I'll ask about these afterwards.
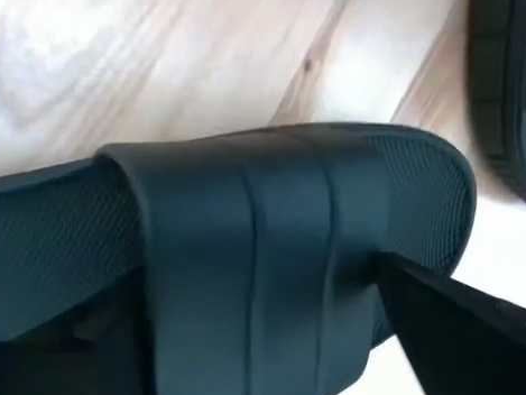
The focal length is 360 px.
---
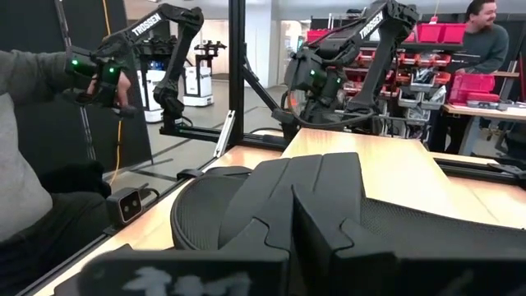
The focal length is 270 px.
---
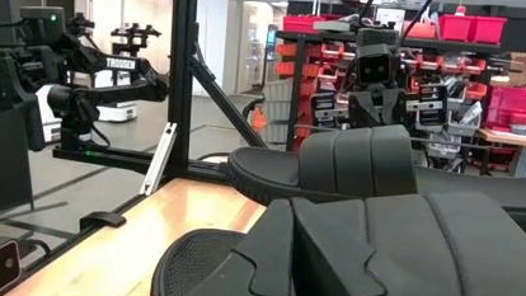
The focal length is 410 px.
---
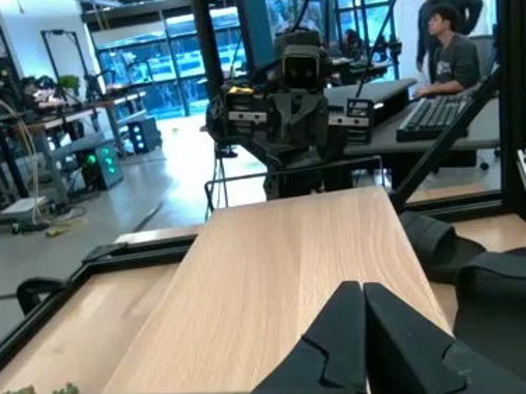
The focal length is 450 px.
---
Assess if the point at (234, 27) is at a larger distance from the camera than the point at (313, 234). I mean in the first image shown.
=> Yes
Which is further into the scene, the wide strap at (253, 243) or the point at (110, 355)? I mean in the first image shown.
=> The wide strap at (253, 243), I'd say.
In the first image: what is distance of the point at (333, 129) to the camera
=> Around 12.9 cm.
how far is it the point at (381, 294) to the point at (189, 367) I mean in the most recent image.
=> About 21.5 cm.
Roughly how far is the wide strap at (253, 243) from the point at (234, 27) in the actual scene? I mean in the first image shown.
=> Around 8.7 cm.
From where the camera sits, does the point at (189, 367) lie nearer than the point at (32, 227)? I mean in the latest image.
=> Yes
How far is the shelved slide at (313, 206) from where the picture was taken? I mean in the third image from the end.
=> Looks like 8.1 cm.
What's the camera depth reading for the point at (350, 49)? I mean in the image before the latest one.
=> About 210.1 cm from the camera.
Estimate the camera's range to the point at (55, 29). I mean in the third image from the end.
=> 158.6 cm or so.
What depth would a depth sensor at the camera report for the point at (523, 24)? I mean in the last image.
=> I'd estimate 62.0 cm.
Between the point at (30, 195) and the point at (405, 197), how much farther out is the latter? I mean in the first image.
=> 4.2 cm more distance.
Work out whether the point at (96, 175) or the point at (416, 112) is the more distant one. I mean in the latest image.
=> The point at (96, 175) is further away.
